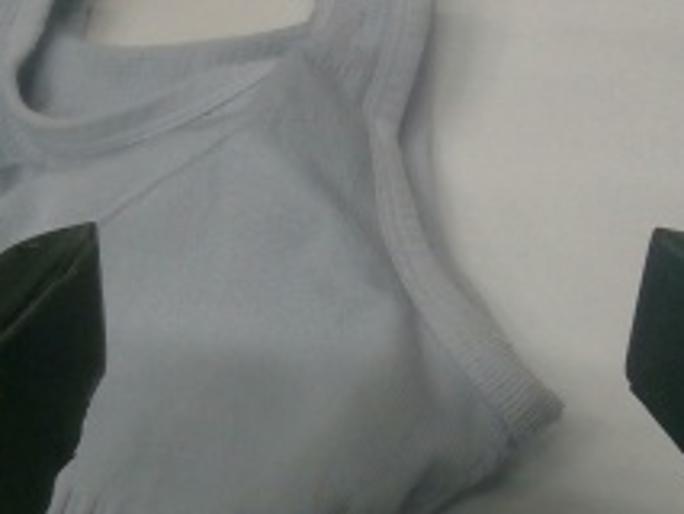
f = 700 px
3D dist pixel (x=467, y=502) to pixel (x=621, y=59) (metres) = 0.17
pixel (x=476, y=374) depth estimate (metres) = 0.17
closer: pixel (x=415, y=454) or pixel (x=570, y=261) = pixel (x=415, y=454)
depth reading for pixel (x=467, y=502) (metres) = 0.16
3D dist pixel (x=415, y=454) to pixel (x=570, y=261) (metres) = 0.08
